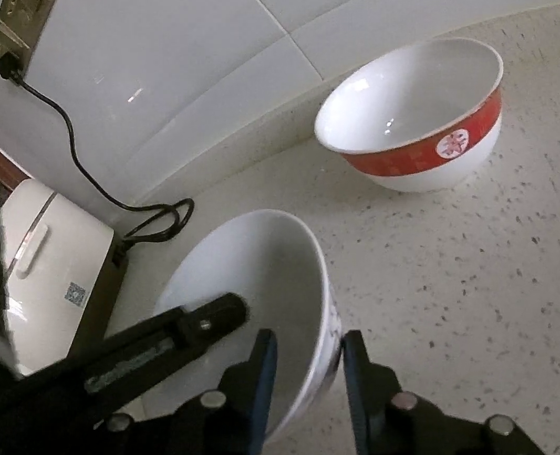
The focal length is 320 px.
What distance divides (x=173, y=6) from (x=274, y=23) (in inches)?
3.84

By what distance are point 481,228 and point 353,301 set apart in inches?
2.98

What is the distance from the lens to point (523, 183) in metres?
0.131

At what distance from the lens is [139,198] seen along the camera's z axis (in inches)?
18.42

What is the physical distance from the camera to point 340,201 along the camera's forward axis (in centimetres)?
21.7

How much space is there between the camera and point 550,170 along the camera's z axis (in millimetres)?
123

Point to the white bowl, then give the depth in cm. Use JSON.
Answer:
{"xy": [264, 267], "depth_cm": 16.4}

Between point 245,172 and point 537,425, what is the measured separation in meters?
0.337

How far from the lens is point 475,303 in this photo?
0.382 ft

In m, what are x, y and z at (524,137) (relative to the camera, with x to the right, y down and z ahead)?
(0.141, -0.058, 0.145)

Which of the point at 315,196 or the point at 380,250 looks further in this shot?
the point at 315,196

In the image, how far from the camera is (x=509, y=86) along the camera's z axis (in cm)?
17.5

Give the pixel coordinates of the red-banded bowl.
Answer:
(416, 125)

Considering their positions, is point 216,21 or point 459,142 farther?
point 216,21

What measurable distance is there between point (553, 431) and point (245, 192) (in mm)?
305

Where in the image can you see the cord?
(93,181)

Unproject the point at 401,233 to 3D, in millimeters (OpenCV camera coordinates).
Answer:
(65, 2, 166)

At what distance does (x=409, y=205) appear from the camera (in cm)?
17.4

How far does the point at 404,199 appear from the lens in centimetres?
17.9
